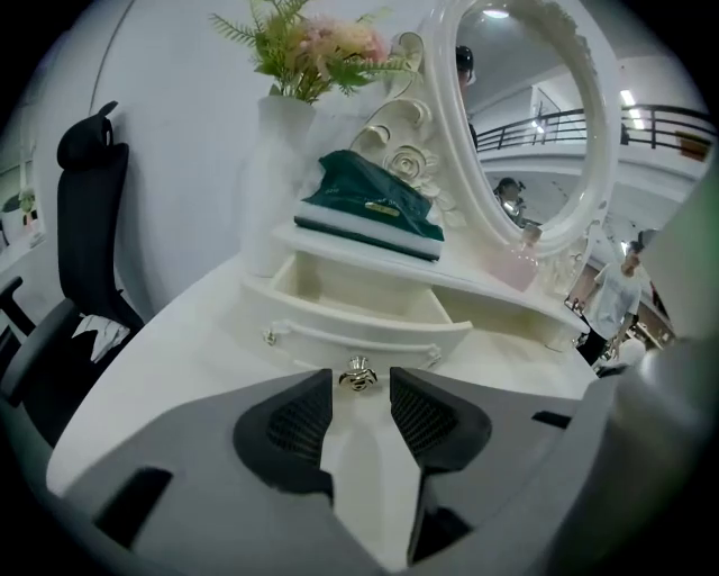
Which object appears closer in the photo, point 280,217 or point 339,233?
point 339,233

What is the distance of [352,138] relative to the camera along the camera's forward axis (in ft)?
0.63

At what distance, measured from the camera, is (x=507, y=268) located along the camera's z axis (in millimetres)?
227

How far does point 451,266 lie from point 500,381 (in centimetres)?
19.5

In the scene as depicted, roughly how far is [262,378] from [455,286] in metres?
0.22

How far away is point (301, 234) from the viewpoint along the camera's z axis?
15.4cm

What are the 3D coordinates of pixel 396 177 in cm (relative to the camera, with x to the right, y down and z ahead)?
(4.7, -14.3, 19.5)

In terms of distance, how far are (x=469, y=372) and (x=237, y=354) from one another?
0.942 ft

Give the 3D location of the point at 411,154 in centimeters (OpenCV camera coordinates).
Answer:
(7.2, -18.3, 19.3)

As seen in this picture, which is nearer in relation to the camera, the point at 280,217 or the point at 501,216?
the point at 280,217

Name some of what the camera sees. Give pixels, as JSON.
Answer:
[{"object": "drawer knob", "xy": [357, 376]}]

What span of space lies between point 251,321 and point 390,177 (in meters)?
0.24

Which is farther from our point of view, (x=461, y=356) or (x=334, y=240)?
(x=461, y=356)

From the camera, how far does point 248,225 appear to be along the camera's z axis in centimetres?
19.9

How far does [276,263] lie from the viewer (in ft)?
0.74

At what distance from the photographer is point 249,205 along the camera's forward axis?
18.8cm

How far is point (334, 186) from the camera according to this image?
0.17 m

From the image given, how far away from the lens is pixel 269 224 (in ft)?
0.65
